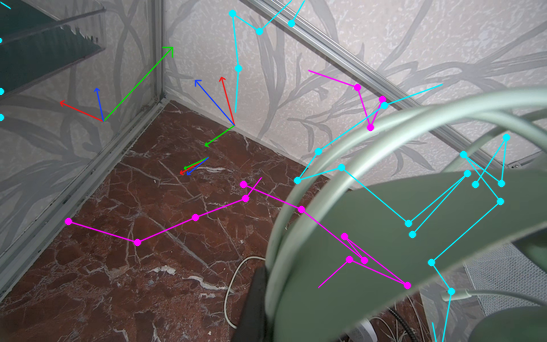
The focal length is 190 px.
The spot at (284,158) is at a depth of seventy-eight centimetres.
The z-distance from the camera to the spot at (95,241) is forty-one centimetres.
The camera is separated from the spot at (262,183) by sixty-seven centimetres.
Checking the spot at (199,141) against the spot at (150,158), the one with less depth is the spot at (150,158).
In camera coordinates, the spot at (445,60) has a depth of fifty centimetres.
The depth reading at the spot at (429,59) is fifty centimetres.
